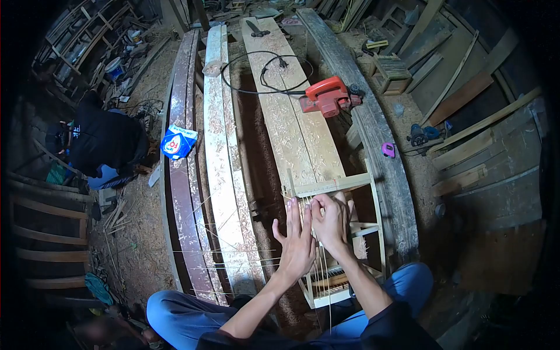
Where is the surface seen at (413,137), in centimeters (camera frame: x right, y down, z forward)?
(109.4, -33.1, 114.8)

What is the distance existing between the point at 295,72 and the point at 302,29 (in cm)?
63.6

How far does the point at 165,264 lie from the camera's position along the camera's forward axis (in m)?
1.070

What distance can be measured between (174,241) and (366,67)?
1971 millimetres

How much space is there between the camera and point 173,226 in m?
0.611

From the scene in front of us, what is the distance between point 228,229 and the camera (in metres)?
0.594

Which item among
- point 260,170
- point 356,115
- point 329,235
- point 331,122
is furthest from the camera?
point 331,122

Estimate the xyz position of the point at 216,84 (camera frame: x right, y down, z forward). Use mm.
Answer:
(-308, -442, 734)

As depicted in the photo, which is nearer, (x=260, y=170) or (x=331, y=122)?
(x=260, y=170)

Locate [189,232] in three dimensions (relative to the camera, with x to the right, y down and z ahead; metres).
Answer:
(-0.339, 0.206, 0.584)

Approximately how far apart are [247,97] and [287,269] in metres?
1.121

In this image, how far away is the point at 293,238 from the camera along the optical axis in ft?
1.217

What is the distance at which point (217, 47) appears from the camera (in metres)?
0.813

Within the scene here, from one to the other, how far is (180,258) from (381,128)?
39.37 inches

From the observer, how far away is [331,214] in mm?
346

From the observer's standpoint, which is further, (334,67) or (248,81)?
(248,81)

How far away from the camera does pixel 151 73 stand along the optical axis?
1.574m

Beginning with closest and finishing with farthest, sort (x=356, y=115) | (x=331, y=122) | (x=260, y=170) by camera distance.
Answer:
1. (x=356, y=115)
2. (x=260, y=170)
3. (x=331, y=122)

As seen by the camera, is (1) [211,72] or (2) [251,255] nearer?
(2) [251,255]

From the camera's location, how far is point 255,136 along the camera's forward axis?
3.532ft

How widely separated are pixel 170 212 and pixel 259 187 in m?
0.497

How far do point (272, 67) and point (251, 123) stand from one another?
0.426m

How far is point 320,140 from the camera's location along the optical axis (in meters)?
0.679
